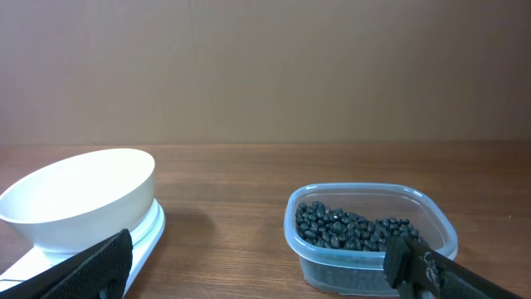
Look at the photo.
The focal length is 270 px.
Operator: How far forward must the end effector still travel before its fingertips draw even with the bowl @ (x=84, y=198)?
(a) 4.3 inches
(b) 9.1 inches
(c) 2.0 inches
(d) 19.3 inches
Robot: (b)
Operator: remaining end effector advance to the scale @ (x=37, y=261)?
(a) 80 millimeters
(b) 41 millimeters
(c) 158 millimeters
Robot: (c)
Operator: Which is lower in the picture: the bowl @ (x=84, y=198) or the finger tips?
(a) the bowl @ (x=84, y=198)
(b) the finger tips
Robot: (b)
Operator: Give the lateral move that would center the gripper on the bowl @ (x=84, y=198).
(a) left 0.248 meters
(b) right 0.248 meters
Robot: (a)
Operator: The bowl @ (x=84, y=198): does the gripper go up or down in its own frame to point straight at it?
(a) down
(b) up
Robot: (a)
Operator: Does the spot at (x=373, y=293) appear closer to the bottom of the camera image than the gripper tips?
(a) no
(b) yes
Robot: (b)
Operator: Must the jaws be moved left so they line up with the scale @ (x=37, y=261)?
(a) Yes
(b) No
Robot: (a)
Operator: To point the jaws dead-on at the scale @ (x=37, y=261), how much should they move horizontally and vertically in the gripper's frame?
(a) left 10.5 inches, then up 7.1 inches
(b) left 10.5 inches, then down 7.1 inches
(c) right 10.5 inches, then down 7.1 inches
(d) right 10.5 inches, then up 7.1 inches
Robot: (b)
